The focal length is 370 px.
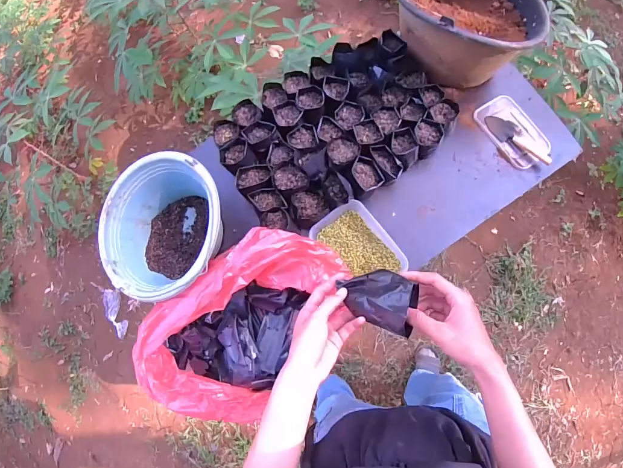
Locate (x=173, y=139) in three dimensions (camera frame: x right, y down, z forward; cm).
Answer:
(-69.5, -47.5, 171.3)

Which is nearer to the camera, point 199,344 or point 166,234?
point 199,344

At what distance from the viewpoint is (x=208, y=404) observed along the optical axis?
58.6 centimetres

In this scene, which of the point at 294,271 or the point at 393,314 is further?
the point at 294,271

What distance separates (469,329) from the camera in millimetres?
388

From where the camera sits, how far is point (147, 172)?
2.134ft

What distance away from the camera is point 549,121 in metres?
0.709

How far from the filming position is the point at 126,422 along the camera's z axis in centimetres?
145.3

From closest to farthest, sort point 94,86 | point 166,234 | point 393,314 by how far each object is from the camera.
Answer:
point 393,314 < point 166,234 < point 94,86

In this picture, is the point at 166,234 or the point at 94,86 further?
the point at 94,86

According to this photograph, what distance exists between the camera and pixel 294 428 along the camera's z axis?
40.6 cm

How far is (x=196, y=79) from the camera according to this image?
4.285 ft

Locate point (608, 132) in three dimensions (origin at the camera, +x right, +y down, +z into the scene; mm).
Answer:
(1472, -607, 1415)

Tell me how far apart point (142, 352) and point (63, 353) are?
1441 mm

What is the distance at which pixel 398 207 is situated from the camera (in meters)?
0.739

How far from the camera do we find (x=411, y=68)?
0.723m

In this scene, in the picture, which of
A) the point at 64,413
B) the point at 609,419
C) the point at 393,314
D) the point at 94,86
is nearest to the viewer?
the point at 393,314

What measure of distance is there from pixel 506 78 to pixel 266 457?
92.4 centimetres

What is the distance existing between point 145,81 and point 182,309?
1.179 meters

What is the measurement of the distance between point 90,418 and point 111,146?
55.00 inches

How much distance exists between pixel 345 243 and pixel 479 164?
33.3 centimetres

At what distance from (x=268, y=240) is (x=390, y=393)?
1.020m

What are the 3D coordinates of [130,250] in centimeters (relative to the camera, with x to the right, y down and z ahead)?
(-36.4, 2.0, 68.0)
